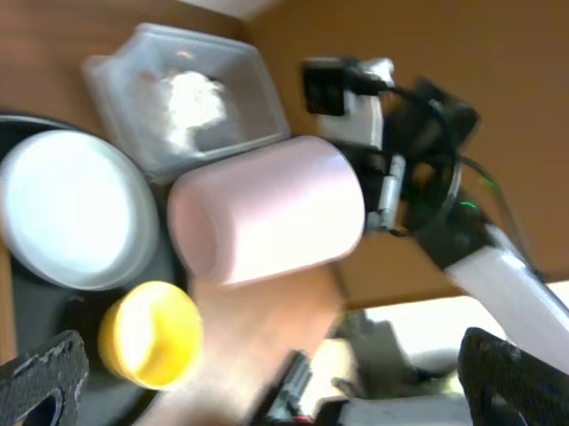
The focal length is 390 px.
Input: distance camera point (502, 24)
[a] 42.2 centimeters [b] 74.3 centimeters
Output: [b]
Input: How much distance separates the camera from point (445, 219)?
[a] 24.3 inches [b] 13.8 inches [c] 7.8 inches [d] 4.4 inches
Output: [b]
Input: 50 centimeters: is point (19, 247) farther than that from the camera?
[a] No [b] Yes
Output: [a]
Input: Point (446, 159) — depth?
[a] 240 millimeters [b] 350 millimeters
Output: [b]
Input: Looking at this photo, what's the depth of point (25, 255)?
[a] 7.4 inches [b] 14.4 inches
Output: [b]
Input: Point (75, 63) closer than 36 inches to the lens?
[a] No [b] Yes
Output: [b]
